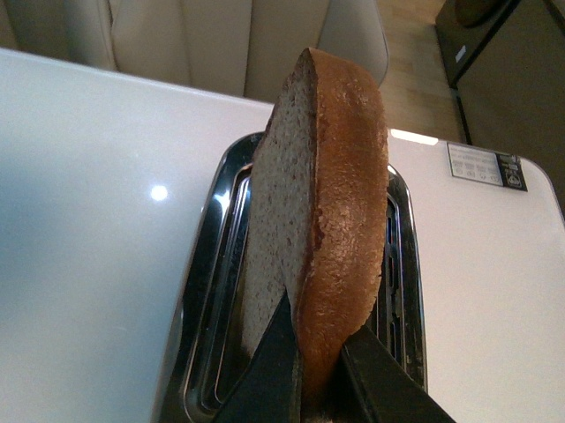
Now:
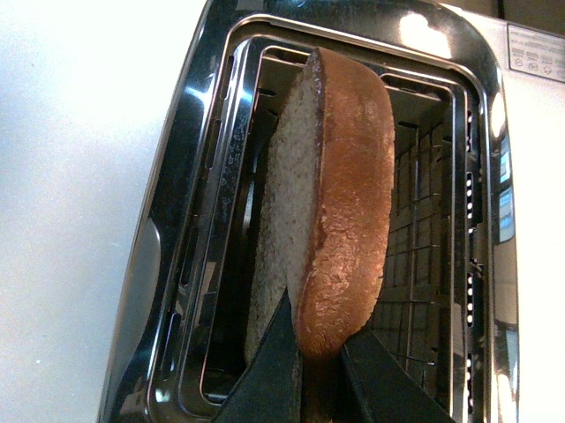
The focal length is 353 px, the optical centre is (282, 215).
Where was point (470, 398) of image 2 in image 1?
hidden
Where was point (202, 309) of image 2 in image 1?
[217, 343]
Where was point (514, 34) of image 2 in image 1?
[453, 150]
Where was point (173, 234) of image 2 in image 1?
[201, 296]
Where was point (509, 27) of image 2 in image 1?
[449, 145]
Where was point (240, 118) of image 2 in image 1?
[242, 226]
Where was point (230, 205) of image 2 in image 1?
[235, 279]
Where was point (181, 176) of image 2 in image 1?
[206, 261]
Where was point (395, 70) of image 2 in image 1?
hidden
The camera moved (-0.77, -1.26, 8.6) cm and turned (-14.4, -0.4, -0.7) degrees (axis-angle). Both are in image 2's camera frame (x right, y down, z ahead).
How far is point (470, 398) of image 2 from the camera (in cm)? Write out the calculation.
In image 1: hidden, so can't triangulate
Depth ≈ 13.0 cm
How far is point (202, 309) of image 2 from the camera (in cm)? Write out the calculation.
In image 1: (217, 343)
Lens distortion: small
Corrected for the turn = (217, 343) rotated by (14.4, 0.4, 0.7) degrees = (222, 248)
Shift in y = 248 − 309 = -61 px
Pixels from centre = 248 − 215 = 33 px
Depth = (focal length × move down − pixels from centre × move ahead) / shift = (353 × (-1.26) − 33 × 8.6) / (-61) = (-444.78 − 283.8) / (-61) = -728.58 / (-61) = 11.9 cm
